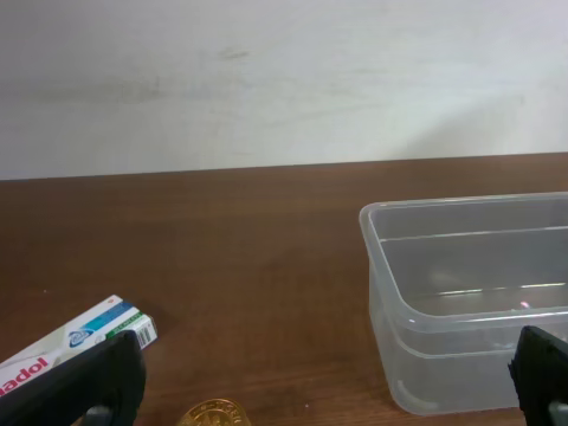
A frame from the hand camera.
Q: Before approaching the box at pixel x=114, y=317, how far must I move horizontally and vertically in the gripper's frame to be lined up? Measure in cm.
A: Aligning the claw with the box at pixel x=114, y=317 in the tool frame takes 17.2 centimeters to the left and 13.4 centimeters down.
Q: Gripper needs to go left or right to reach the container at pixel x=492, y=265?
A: The container at pixel x=492, y=265? right.
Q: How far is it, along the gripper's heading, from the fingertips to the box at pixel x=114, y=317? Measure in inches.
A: Roughly 6.4 inches ahead of the tips.
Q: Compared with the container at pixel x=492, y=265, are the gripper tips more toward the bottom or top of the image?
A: The gripper tips are nearer the bottom of the image than the container at pixel x=492, y=265.
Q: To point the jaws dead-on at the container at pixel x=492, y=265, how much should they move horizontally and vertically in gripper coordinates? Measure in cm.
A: Move the gripper 14.6 centimeters to the right and 12.3 centimeters down.
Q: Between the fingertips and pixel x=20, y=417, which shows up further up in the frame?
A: In the frame, the fingertips appear further up.
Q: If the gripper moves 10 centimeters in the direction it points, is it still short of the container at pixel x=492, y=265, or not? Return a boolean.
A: True
